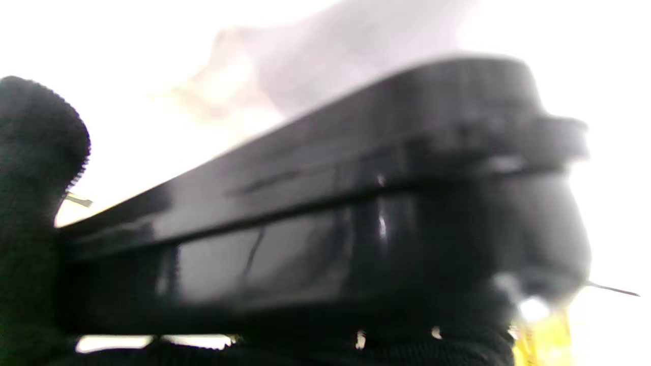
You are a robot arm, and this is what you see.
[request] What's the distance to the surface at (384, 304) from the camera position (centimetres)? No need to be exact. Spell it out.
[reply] six centimetres
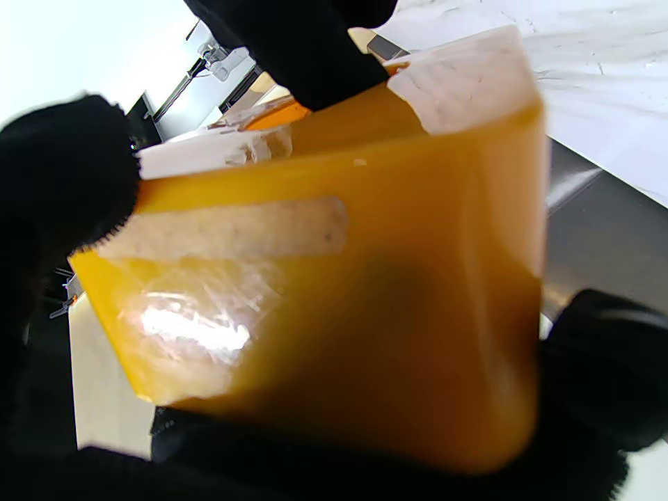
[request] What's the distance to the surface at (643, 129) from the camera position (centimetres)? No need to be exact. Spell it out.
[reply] forty centimetres
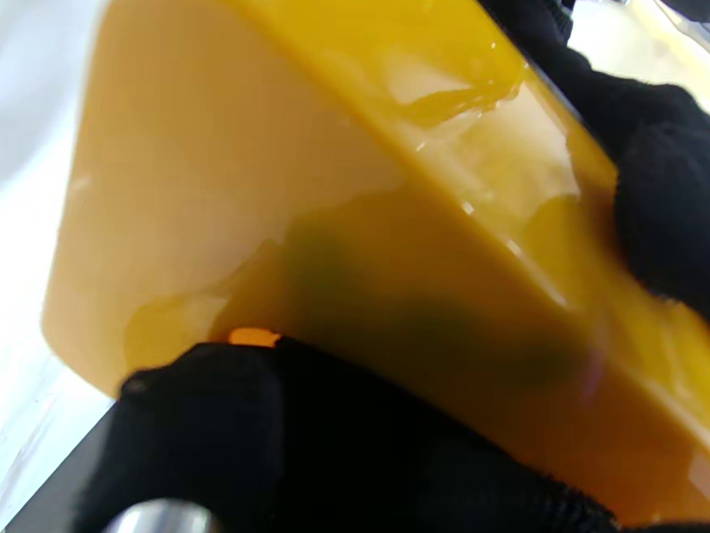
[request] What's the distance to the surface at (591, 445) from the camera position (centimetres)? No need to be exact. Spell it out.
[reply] seven centimetres
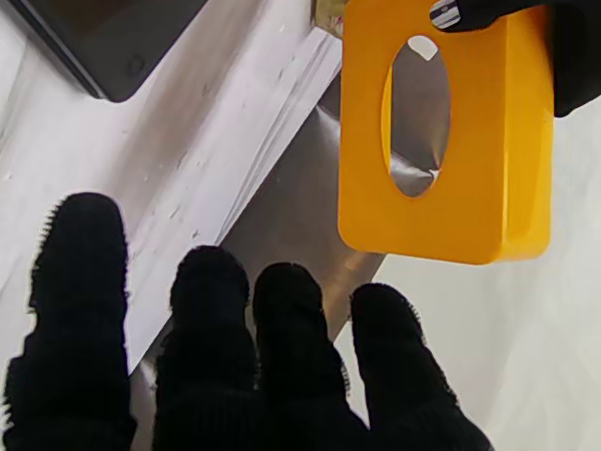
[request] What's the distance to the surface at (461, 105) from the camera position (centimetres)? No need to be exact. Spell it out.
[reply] thirty centimetres
